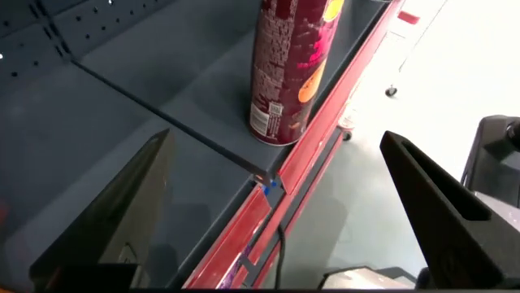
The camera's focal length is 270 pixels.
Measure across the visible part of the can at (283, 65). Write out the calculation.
True size ≈ 5.8 cm
Edges: (253, 57), (321, 76)
Apparent size = √((321 - 253)² + (76 - 57)²) = 71 px
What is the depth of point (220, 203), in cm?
24.7
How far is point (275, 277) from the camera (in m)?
0.983
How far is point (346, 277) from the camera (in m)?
0.917
